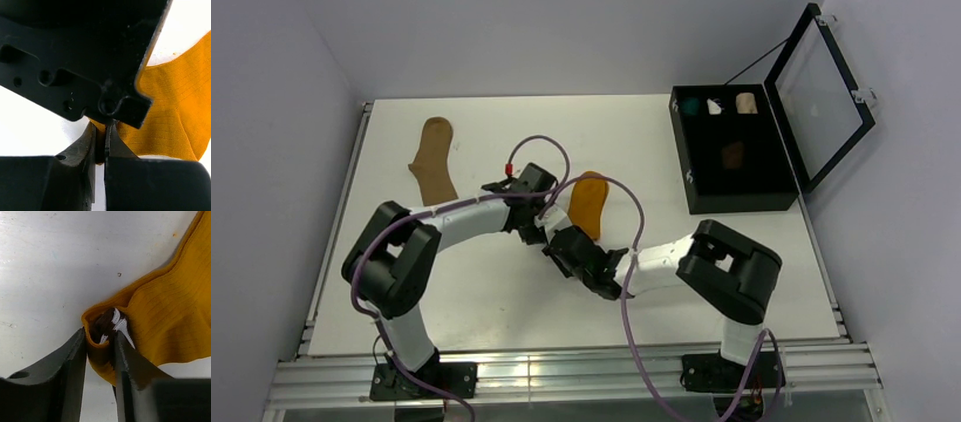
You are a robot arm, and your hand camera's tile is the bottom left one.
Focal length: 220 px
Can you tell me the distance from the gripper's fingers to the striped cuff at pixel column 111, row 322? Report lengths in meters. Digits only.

0.011

